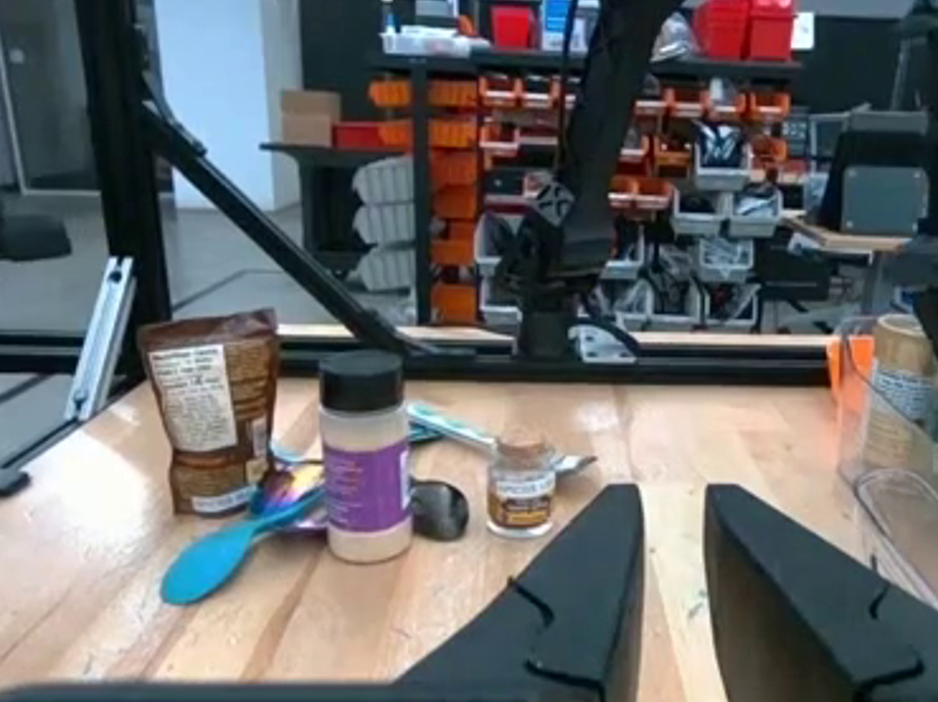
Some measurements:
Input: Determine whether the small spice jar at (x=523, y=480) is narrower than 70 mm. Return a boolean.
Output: true
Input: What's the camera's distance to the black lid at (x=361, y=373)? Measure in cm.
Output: 42.1
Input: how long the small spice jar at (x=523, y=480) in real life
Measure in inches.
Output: 2.4
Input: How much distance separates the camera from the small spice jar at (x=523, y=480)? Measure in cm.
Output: 47.2
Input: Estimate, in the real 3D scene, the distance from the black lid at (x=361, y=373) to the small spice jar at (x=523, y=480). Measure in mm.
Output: 112
